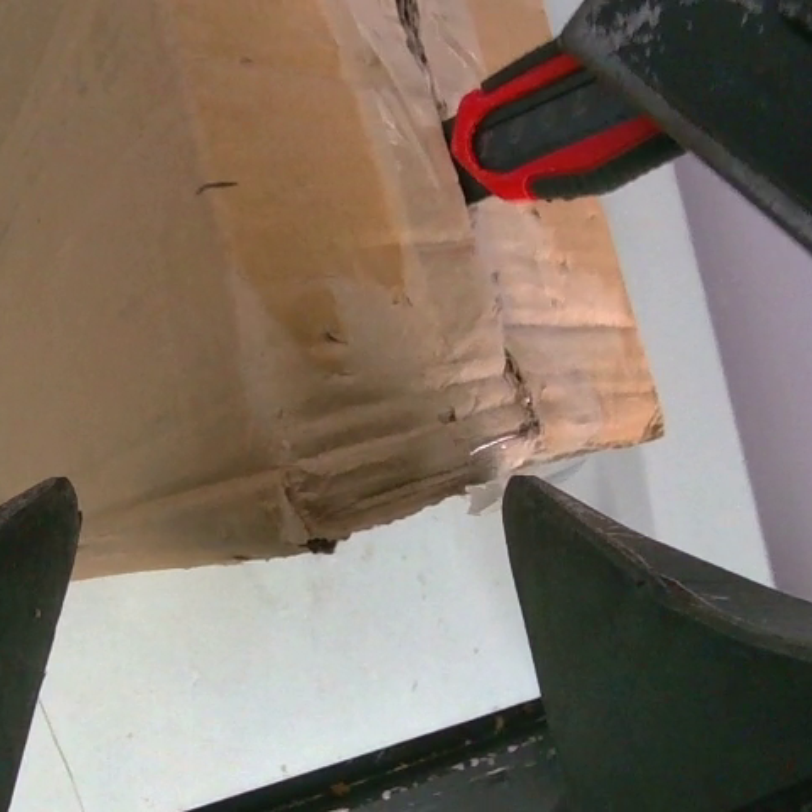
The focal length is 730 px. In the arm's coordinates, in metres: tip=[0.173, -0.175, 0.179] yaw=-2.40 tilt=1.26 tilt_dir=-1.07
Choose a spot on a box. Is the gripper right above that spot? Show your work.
Box: at (283, 345)
Spot straight below the gripper: (289, 494)
Offset right in the picture ≈ -0.020 m
Offset up in the picture ≈ 0.020 m
Picture right, in the arm's axes = (cos(yaw), sin(yaw)) = (cos(-2.40), sin(-2.40)) = (-0.737, -0.675)
Picture up, in the arm's axes = (-sin(yaw), cos(yaw)) = (0.675, -0.737)
Move = offset right · picture right + offset up · picture up = -0.020 · (-0.737, -0.675) + 0.020 · (0.675, -0.737) = (0.028, -0.001) m
New position = tip + move = (0.173, -0.175) + (0.028, -0.001) = (0.201, -0.176) m
Length of the move = √(0.028² + (-0.001)²) = 0.028 m
Lined up (within 0.02 m)? 0.028 ≥ 0.02, so no
